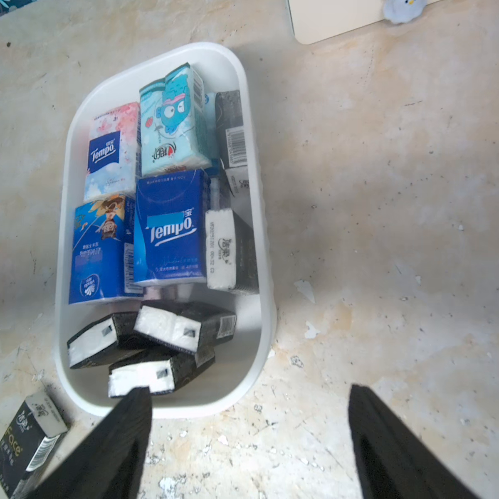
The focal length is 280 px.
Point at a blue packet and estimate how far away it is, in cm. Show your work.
Location: (102, 262)
Endpoints: (97, 200), (105, 300)
Span in pixels = √((105 - 97)² + (300 - 200)²) = 100 px
Actual span ≈ 7.2 cm
Depth = focal length · actual span / span in pixels = 280 · 7.2 / 100 = 20.2 cm
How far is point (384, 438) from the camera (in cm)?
7.4
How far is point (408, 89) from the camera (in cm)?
22.0
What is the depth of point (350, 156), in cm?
22.4
